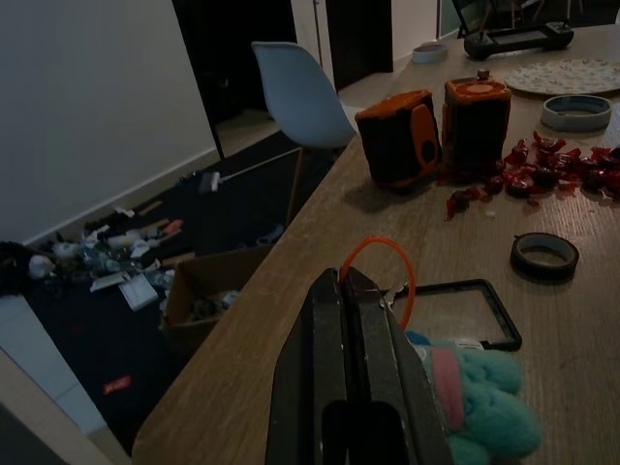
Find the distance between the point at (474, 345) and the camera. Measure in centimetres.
26.5 cm

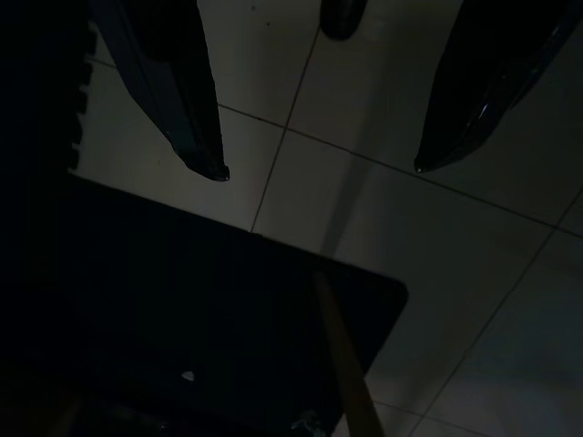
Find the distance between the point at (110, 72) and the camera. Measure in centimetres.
65.4 cm

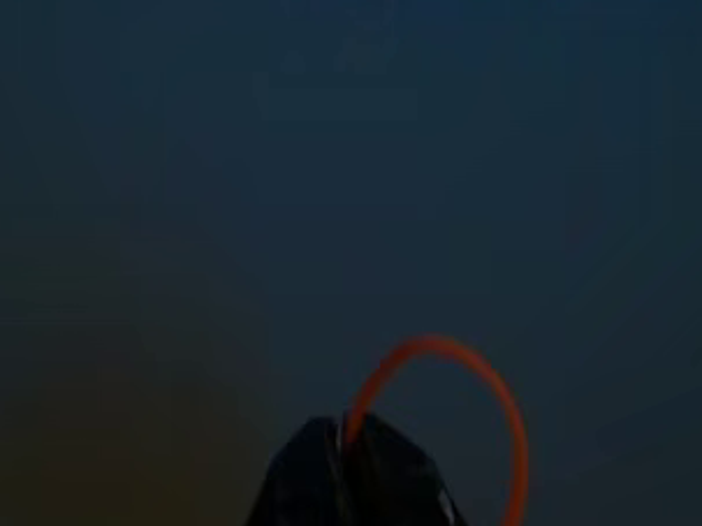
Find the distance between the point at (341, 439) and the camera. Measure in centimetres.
10.3 cm

